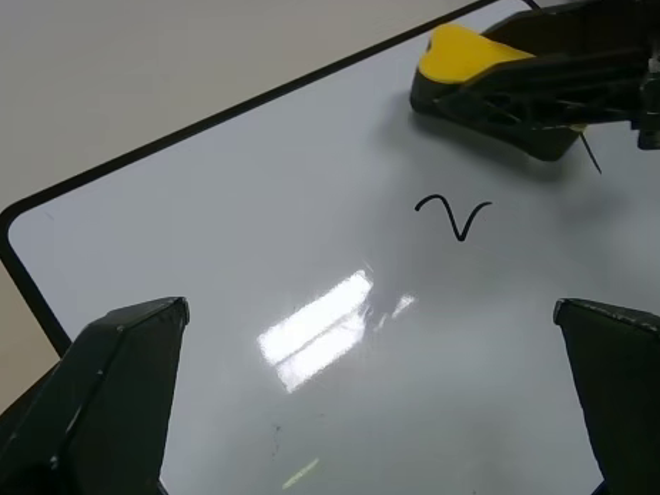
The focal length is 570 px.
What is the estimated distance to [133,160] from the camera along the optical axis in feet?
0.67

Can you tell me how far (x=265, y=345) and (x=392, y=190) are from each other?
0.08m

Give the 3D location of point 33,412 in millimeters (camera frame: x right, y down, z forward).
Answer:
(-34, 19, 63)

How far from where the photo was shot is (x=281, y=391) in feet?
0.58

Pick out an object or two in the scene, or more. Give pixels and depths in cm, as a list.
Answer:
- eraser (463, 56): 21.8 cm
- small black drawing (461, 236): 22.0 cm

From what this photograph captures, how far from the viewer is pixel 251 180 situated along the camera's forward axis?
21.1 cm

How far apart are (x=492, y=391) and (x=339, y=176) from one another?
9.8cm

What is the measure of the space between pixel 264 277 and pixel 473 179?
0.10 metres

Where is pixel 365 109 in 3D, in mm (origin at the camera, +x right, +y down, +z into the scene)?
(14, -58, 239)

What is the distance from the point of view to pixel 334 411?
17.9cm

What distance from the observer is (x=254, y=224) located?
0.20 m

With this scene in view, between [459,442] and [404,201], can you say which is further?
[404,201]

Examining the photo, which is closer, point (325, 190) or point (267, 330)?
point (267, 330)

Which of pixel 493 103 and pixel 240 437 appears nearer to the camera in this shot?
pixel 240 437

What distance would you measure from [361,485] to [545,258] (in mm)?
116

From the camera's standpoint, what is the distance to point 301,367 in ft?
0.60

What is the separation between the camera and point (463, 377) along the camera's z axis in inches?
7.60

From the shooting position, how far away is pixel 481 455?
0.18m
